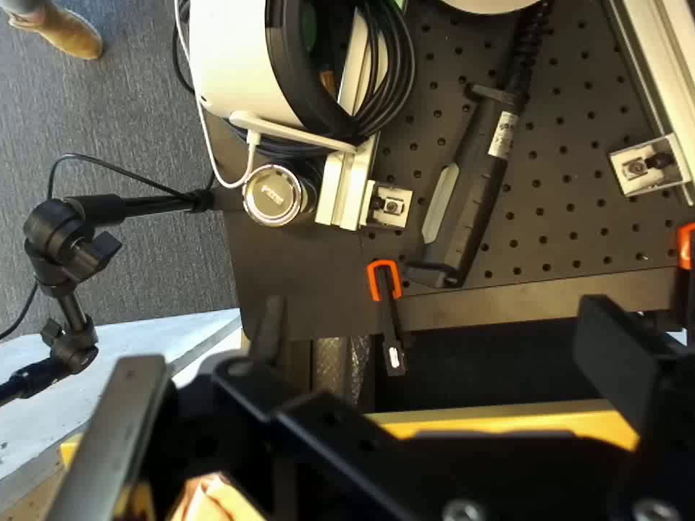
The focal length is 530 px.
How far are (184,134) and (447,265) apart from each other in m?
1.042

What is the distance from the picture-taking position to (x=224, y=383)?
0.363 ft

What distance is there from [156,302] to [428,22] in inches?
45.00

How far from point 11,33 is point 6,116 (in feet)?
0.693

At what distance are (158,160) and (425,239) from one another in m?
1.049

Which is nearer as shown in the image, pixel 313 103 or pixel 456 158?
pixel 313 103

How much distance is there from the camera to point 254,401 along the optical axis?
0.104 metres

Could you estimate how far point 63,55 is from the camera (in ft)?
4.451

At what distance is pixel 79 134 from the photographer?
54.17 inches

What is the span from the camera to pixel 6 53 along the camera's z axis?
1385 mm

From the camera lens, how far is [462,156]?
0.454 m

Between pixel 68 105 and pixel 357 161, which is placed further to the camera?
pixel 68 105

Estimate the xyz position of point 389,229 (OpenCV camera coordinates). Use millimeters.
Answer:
(40, -29, 501)

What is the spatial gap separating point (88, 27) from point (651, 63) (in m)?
1.277

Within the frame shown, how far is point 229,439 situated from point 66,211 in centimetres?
27.7

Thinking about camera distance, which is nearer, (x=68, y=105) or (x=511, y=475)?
(x=511, y=475)

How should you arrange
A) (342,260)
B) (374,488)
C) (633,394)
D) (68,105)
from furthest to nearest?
(68,105), (342,260), (633,394), (374,488)

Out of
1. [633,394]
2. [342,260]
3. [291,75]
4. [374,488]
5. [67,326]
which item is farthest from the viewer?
[342,260]

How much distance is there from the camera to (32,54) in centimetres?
137.2

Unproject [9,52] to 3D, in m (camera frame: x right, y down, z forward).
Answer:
(-0.886, -0.545, 1.383)

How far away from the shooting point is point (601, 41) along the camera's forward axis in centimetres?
44.4

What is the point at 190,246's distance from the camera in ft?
4.451

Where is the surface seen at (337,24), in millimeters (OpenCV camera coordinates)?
(-9, -204, 461)
